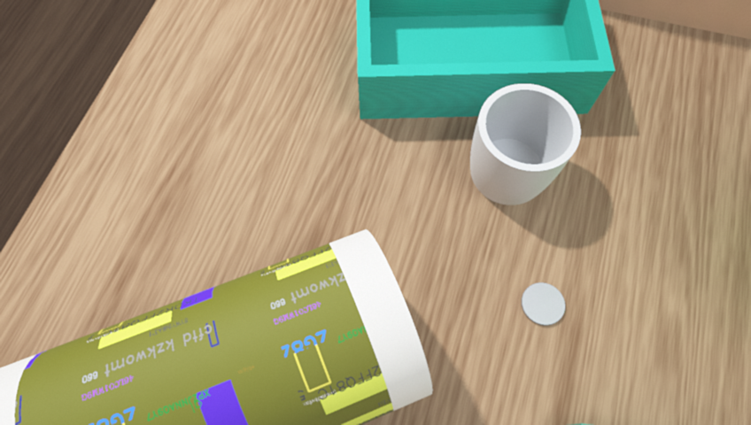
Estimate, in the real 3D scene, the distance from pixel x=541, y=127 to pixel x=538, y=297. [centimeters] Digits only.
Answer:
8
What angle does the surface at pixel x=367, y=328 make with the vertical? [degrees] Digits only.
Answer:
78
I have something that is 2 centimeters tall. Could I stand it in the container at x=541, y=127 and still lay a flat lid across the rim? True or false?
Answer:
true
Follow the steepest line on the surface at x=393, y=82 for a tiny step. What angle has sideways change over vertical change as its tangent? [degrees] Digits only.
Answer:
0
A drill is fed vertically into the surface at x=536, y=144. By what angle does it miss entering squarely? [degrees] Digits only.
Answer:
81
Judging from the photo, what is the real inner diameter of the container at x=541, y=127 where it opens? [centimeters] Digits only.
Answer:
4
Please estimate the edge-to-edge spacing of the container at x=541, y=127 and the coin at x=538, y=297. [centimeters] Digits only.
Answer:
4
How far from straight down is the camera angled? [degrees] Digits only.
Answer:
23
